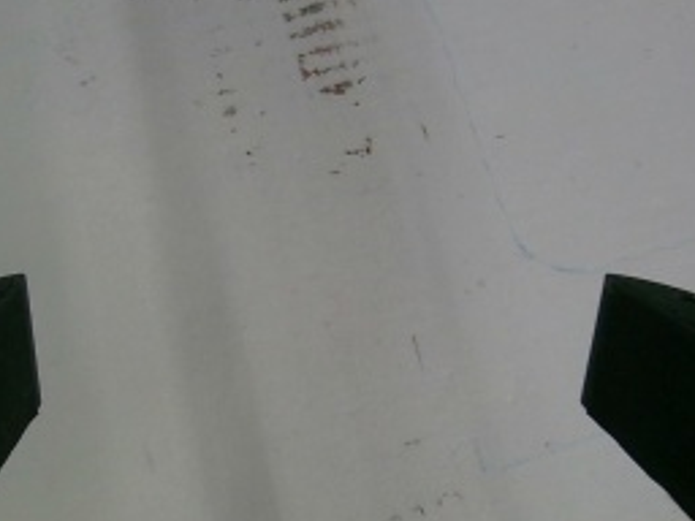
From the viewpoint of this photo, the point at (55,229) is 10 in away.
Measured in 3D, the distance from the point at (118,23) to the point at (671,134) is 11 in.
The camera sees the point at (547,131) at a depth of 12 in.
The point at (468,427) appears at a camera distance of 11 in.
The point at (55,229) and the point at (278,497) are 6 in apart.
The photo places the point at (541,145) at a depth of 12 in.
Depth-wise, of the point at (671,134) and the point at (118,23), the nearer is the point at (118,23).
